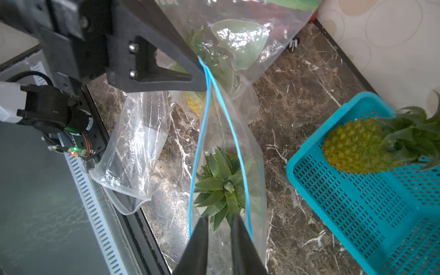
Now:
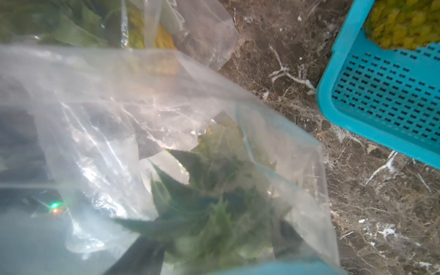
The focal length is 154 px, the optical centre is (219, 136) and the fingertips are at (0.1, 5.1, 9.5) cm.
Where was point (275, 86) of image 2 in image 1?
[267, 152]
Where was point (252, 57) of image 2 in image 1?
[260, 130]
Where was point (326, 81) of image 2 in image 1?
[292, 159]
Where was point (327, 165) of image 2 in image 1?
[281, 219]
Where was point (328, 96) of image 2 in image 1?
[291, 167]
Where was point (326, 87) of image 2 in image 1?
[291, 162]
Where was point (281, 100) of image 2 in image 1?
[267, 162]
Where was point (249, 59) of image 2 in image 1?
[259, 130]
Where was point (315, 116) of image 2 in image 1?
[284, 183]
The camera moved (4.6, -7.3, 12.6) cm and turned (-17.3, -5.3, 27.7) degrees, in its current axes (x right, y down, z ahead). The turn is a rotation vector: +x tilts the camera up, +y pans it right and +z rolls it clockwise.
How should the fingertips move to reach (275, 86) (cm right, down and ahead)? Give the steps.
Same point in image 1: (267, 152)
Lens distortion: small
With the camera's turn undone = (267, 152) rotated by (17.3, 5.3, -27.7) degrees = (275, 77)
Disparity in y = 77 - 86 = -9 px, too small to triangulate
Estimated depth ≈ 27.0 cm
Right of the camera ≈ 9.8 cm
Down from the camera ≈ -8.3 cm
From the fingertips = (right, down, depth) - fingertips = (9.8, -8.3, 27.0) - (0.1, 5.1, 9.5) = (9.7, -13.4, 17.5) cm
If I closed now, would that point be between the fingertips? no
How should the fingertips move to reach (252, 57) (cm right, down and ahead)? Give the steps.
Same point in image 1: (260, 130)
Lens distortion: small
With the camera's turn undone = (260, 130) rotated by (17.3, 5.3, -27.7) degrees = (259, 58)
Disparity in x = 259 - 252 = 7 px, too small to triangulate
Estimated depth ≈ 26.7 cm
Right of the camera ≈ 5.8 cm
Down from the camera ≈ -12.7 cm
From the fingertips = (right, down, depth) - fingertips = (5.8, -12.7, 26.7) - (0.1, 5.1, 9.5) = (5.7, -17.8, 17.2) cm
If I closed now, would that point be between the fingertips? no
